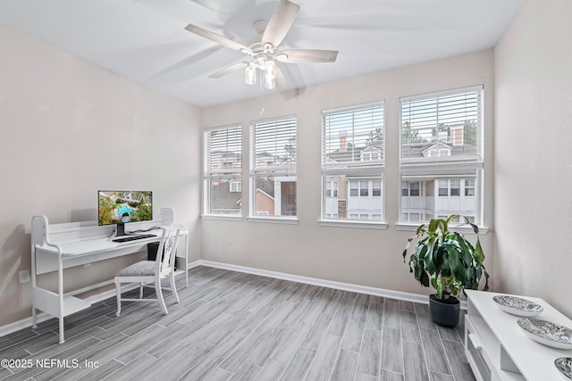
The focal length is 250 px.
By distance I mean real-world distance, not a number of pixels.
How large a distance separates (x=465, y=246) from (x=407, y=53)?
2.01m

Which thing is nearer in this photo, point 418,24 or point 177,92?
point 418,24

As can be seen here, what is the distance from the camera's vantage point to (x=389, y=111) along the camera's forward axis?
9.75ft

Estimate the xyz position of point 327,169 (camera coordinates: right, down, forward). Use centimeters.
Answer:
(56, -28, 333)

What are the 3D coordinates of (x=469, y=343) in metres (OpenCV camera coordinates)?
(1.30, 1.08, 1.77)

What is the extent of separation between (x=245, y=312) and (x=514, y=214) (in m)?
2.62

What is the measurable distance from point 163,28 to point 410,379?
134 inches

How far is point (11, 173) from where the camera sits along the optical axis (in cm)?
224

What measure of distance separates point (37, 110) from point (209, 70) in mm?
1730

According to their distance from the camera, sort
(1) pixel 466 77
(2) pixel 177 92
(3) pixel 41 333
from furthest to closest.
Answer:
1. (2) pixel 177 92
2. (1) pixel 466 77
3. (3) pixel 41 333

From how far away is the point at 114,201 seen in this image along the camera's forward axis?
9.05 feet

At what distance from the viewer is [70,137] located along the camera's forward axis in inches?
104

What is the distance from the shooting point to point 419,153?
2.87 m

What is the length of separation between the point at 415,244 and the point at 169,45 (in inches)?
133

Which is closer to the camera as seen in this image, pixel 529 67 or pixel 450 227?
pixel 529 67

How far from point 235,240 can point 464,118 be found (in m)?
3.40

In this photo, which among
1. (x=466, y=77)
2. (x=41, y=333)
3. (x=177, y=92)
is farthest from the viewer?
(x=177, y=92)

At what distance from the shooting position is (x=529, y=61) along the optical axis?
1.84 meters

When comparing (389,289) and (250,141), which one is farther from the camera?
(250,141)

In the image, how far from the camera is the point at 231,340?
212 centimetres

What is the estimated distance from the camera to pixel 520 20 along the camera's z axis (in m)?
1.96

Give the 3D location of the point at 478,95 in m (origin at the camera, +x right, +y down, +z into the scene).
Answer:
(2.04, -1.01, 2.63)

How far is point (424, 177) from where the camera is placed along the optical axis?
2.86 meters
